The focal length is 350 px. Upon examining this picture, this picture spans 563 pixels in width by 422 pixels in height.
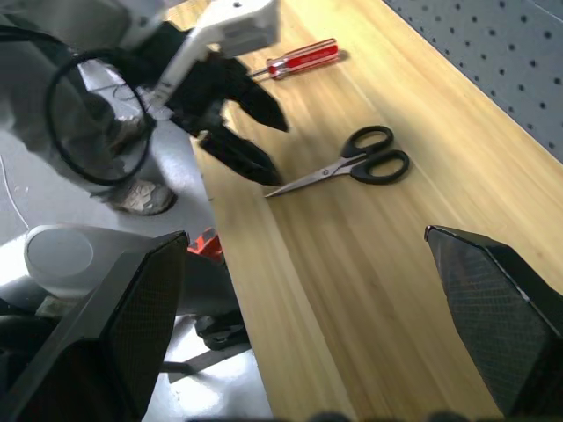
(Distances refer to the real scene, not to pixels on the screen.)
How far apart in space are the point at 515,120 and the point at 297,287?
24.5cm

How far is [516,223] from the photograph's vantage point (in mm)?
265

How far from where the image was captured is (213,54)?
0.240 meters

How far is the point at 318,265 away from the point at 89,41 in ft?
0.745

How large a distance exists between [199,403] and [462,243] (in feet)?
3.099

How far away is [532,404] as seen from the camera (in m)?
0.065

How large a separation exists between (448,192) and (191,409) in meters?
0.849

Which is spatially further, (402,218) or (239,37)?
(402,218)

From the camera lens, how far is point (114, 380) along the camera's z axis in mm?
64

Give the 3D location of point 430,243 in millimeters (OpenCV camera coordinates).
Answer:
(46, 9, 105)

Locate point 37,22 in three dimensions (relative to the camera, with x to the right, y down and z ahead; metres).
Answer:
(-0.148, -0.117, 0.210)

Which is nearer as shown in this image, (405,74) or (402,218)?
(402,218)

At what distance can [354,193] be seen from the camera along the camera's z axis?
30.9 cm

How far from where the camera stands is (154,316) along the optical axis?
0.079m

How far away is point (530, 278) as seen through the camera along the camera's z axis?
0.069m

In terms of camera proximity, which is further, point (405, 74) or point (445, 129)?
point (405, 74)

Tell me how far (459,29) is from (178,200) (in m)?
0.977

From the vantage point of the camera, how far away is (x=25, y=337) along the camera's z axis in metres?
0.294

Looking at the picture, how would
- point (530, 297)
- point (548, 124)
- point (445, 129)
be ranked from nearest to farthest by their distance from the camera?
point (530, 297)
point (548, 124)
point (445, 129)

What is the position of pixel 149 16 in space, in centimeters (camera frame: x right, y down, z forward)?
(-8.3, -12.8, 22.3)

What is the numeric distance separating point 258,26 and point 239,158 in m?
0.095

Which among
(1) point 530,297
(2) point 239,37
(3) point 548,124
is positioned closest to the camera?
(1) point 530,297

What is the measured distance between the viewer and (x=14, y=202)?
1306mm
